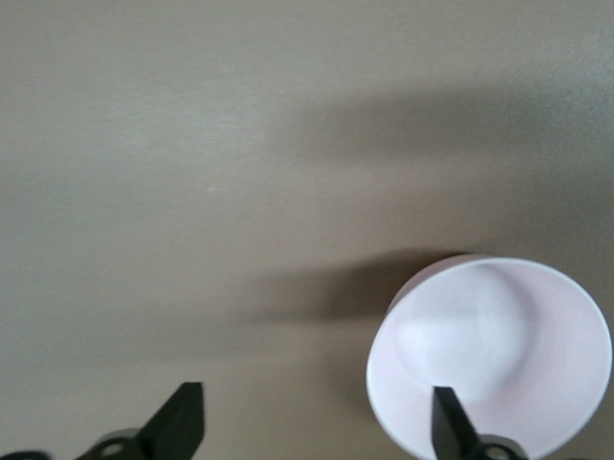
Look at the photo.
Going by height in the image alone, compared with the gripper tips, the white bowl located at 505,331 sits higher.
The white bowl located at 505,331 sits 132 millimetres from the gripper's fingertips.
